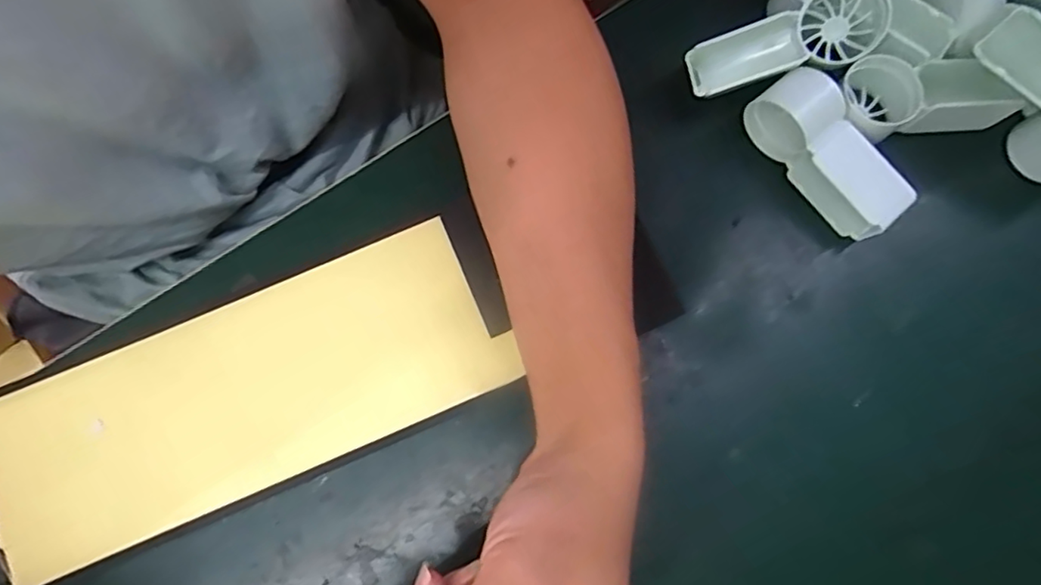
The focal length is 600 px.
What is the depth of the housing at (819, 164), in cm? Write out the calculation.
Edge pixels: (772, 84), (887, 228)
True size ≈ 10.0 cm
Apparent size = √((887 − 772)² + (228 − 84)²) = 184 px
Distance from the camera = focal length × true size / apparent size = 600 × 10.0 / 184 = 32.6 cm
